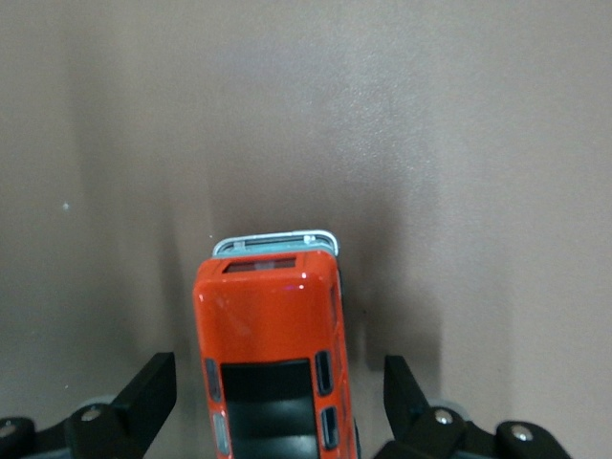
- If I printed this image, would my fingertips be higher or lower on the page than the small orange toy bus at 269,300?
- Lower
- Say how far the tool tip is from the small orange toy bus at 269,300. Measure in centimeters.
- About 7.1 cm
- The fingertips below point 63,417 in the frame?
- No
